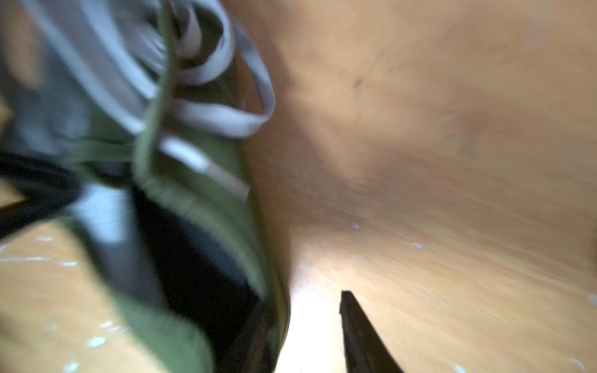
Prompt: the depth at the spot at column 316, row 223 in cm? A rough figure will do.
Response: 15 centimeters, roughly.

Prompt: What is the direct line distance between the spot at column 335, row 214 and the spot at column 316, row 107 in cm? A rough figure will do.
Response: Straight line: 8 centimeters.

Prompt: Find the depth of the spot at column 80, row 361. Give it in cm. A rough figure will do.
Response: Looks like 15 centimeters.

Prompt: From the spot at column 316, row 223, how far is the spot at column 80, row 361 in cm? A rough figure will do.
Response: My estimate is 20 centimeters.

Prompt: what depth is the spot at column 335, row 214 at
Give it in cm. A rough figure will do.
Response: That's 15 centimeters.

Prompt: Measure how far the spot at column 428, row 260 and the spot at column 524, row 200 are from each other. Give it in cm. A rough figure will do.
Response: approx 8 centimeters

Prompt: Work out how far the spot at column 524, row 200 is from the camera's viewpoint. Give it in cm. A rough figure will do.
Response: Its depth is about 15 centimeters.

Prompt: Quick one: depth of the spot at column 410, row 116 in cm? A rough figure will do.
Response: Roughly 15 centimeters.

